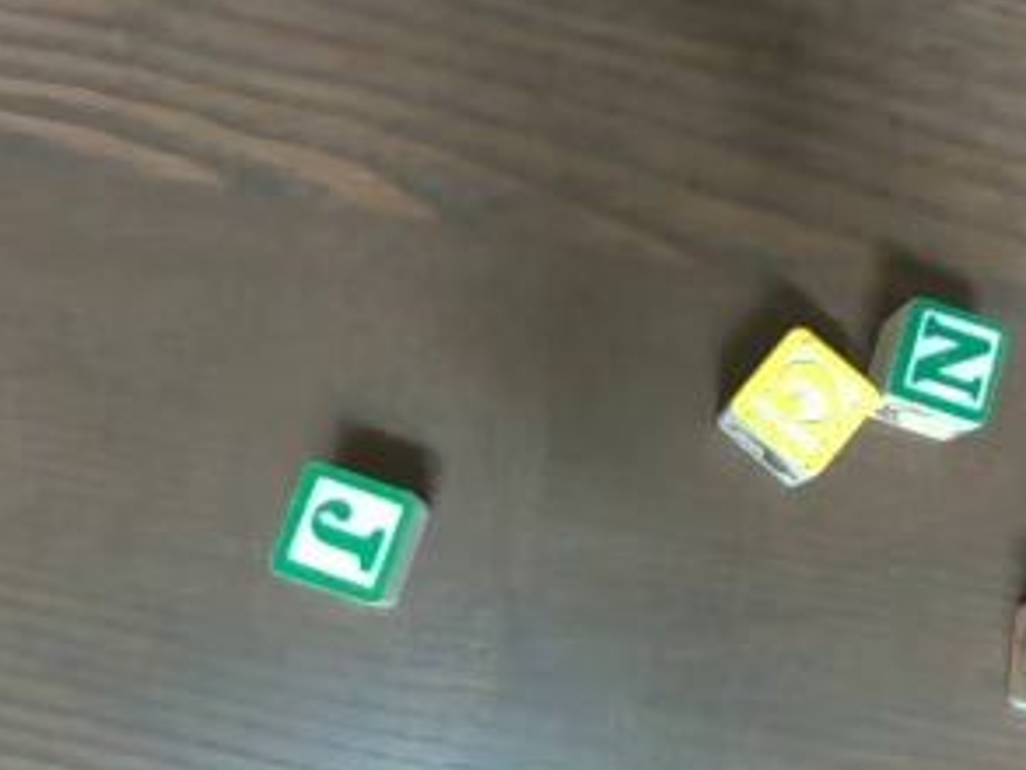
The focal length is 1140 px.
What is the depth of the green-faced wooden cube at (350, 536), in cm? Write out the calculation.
Real span ≈ 3.3 cm
Opposite edges: (290, 516), (413, 557)
Apparent span = √((413 - 290)² + (557 - 516)²) = 130 px
Depth = focal length × real span / apparent span = 1140 × 3.3 / 130 = 28.9 cm
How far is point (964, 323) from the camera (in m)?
0.311
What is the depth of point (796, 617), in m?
0.329
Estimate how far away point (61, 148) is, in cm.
32.3
